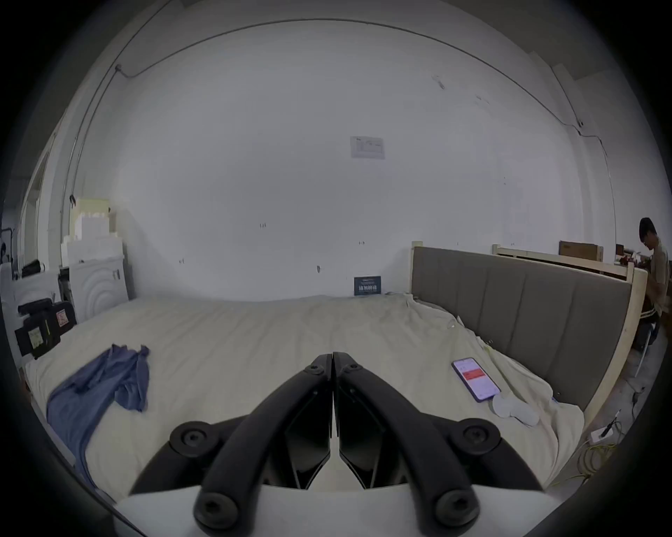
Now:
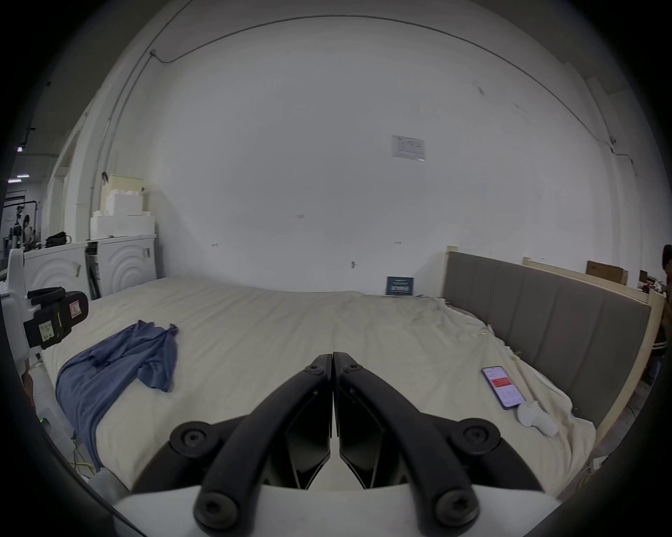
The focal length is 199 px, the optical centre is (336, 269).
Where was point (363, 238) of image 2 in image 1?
[326, 241]
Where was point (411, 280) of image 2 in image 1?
[378, 279]
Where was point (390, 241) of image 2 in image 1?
[353, 242]
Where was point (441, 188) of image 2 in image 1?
[401, 185]
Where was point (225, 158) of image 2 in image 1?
[185, 171]
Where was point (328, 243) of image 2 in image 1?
[292, 249]
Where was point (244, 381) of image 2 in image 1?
[212, 395]
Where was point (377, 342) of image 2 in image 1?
[343, 345]
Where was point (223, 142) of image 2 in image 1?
[183, 156]
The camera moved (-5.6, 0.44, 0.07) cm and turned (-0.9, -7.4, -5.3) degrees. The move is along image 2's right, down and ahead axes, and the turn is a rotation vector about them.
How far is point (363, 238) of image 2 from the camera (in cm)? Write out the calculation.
In image 1: (326, 241)
Lens distortion: small
Without the rotation = (326, 241) rotated by (0.9, 7.4, 5.3) degrees = (355, 238)
Disparity in x = 355 - 363 = -8 px, too small to triangulate
Depth ≈ 119.5 cm
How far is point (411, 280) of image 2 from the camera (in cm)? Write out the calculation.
In image 1: (378, 279)
Lens distortion: small
Without the rotation = (378, 279) rotated by (0.9, 7.4, 5.3) degrees = (405, 281)
Disparity in x = 405 - 411 = -6 px, too small to triangulate
Depth ≈ 121.9 cm
